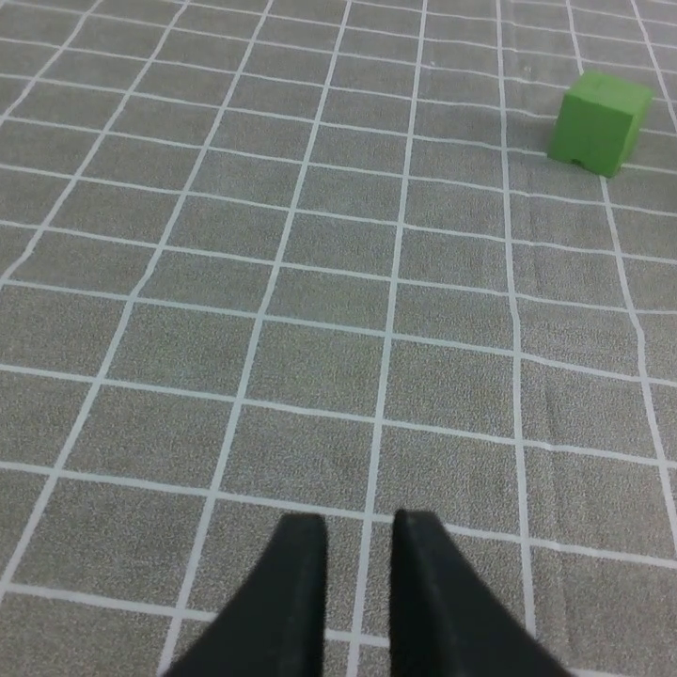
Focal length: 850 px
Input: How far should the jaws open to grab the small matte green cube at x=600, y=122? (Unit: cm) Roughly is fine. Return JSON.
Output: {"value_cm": 4}
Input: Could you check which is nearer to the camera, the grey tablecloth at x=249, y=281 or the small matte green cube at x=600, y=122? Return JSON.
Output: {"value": "grey tablecloth"}
